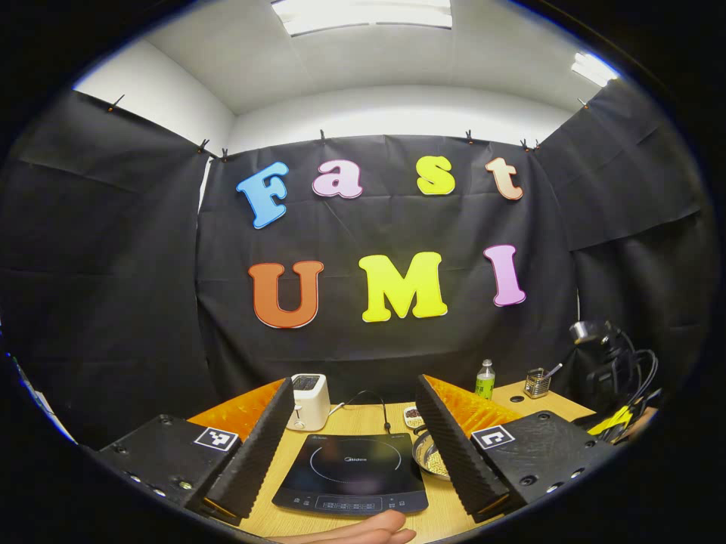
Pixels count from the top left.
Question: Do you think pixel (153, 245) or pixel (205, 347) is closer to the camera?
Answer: pixel (153, 245)

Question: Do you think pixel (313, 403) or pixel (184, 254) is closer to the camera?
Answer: pixel (313, 403)

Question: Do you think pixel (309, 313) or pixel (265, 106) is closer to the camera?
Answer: pixel (309, 313)

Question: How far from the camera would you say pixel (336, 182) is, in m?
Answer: 0.962 metres

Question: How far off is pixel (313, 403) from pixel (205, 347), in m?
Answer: 0.585 metres

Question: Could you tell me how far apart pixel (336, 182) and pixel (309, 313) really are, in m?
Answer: 0.624 metres

